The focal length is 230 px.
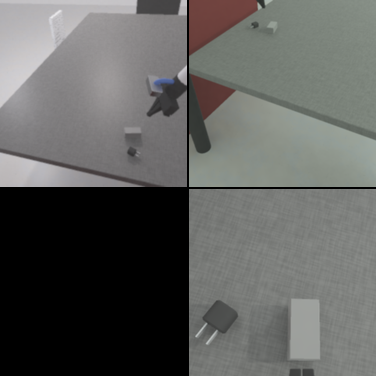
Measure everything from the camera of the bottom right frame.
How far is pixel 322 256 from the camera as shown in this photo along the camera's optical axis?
0.926ft

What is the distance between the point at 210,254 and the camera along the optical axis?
0.898ft

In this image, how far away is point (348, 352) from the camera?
0.789 feet

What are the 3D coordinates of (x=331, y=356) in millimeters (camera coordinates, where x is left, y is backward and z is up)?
(-54, -238, -81)

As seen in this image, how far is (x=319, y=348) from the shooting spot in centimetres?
21.3

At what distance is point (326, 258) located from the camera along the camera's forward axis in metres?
0.281

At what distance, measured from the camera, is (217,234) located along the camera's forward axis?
0.932 feet

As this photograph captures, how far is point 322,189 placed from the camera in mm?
318

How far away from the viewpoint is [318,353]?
211 millimetres

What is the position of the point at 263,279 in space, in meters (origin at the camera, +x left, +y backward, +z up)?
(0.021, -0.267, 0.003)

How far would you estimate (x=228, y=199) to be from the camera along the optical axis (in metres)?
0.303
